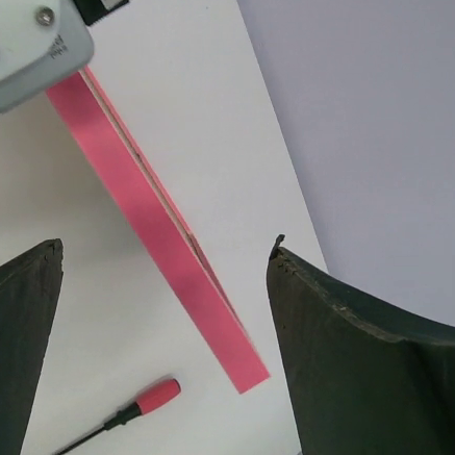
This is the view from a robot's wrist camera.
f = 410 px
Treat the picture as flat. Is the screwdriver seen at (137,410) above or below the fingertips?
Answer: below
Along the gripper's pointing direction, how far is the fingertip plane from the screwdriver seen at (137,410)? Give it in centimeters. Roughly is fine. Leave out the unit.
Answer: 3
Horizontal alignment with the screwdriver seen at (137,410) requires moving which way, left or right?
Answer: left
